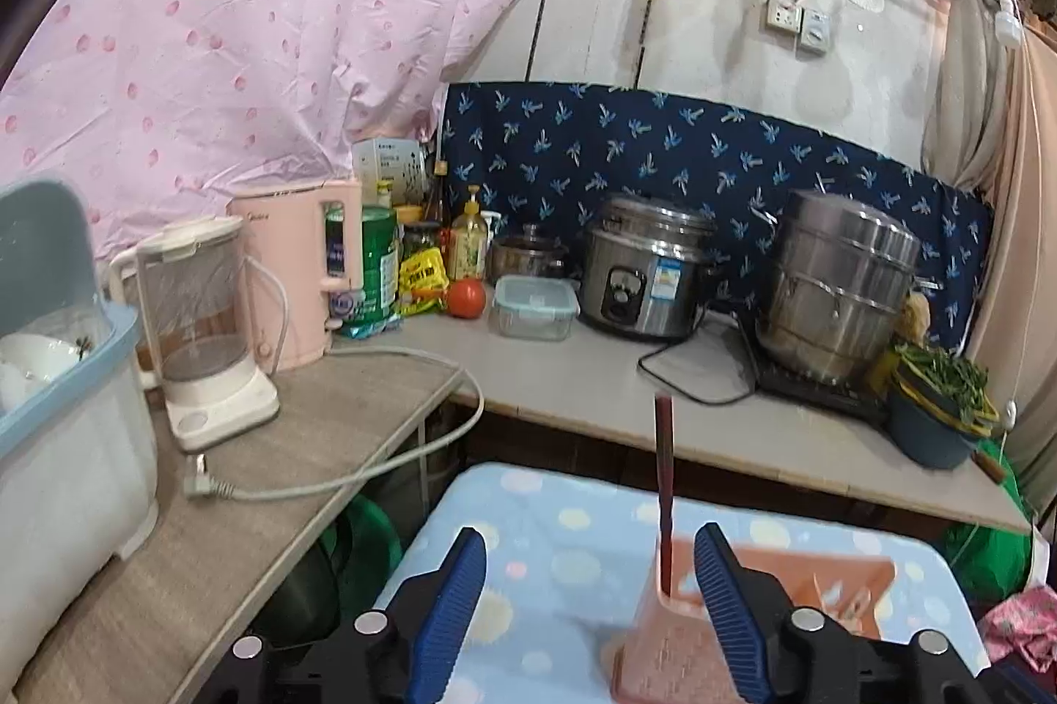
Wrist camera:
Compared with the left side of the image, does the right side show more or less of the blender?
less

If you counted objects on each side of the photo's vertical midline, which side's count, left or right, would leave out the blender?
right

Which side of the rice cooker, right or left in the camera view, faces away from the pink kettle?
right

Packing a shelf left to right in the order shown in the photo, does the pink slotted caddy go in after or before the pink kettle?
after

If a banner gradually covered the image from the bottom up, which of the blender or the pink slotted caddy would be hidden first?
the pink slotted caddy

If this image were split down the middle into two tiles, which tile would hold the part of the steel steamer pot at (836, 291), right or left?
right

